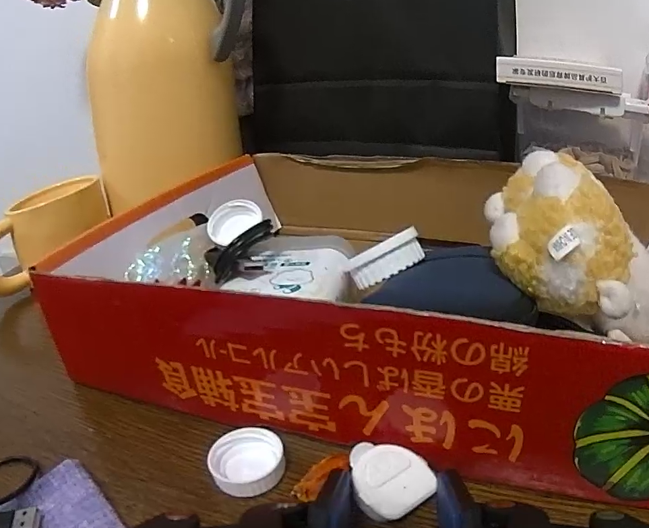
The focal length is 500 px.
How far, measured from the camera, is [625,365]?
0.396 feet

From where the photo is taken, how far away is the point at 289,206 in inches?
16.44

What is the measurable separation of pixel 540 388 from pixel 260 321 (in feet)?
0.311

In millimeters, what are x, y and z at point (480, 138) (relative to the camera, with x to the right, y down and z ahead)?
(132, -114, 418)

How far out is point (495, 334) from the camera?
13.5 cm

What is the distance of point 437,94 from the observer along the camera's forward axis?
42.4 centimetres

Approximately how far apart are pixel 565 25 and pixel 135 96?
1.376 ft

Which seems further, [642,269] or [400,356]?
[642,269]

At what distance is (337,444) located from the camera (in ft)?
0.630

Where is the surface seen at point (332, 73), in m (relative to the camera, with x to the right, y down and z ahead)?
(0.003, -0.188, 0.468)

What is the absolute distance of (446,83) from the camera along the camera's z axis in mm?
416

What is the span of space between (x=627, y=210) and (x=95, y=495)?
35.5cm

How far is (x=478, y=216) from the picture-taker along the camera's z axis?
1.157 feet

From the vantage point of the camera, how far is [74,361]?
0.807 ft

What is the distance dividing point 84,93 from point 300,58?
0.516 m

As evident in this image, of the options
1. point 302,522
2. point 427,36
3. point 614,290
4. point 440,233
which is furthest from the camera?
point 427,36

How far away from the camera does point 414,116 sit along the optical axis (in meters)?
0.443

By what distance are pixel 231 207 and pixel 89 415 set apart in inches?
5.24

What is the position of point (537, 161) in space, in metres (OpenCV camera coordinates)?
(0.099, -0.052, 0.222)

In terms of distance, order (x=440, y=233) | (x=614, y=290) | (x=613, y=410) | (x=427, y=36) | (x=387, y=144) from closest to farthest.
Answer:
(x=613, y=410)
(x=614, y=290)
(x=440, y=233)
(x=427, y=36)
(x=387, y=144)

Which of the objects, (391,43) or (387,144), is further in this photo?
(387,144)

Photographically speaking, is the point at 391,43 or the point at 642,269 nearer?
the point at 642,269

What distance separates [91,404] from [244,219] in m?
0.127
